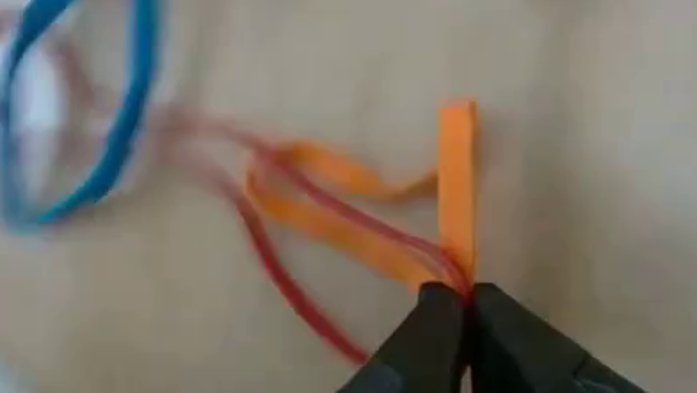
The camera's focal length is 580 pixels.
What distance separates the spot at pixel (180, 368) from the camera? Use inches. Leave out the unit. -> 5.5
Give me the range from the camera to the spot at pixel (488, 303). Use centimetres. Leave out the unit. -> 9.3
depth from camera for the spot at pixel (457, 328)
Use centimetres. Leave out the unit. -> 8.4
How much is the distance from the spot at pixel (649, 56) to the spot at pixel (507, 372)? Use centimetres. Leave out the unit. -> 7.5
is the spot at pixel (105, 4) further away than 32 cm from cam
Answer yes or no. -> No.
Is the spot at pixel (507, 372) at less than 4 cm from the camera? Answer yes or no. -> No.
